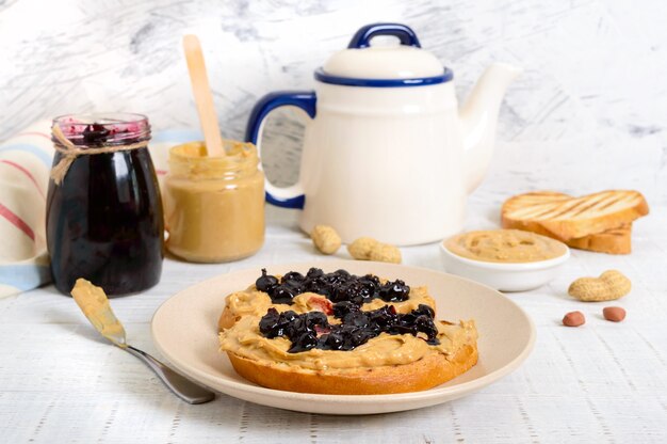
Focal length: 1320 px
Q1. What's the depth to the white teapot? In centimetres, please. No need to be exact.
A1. 90 centimetres

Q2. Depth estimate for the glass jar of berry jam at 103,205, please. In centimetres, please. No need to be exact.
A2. 80 centimetres

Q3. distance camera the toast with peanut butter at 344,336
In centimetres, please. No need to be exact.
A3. 66 centimetres

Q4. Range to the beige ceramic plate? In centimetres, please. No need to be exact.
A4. 77 centimetres

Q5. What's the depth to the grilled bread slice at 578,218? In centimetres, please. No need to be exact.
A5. 92 centimetres

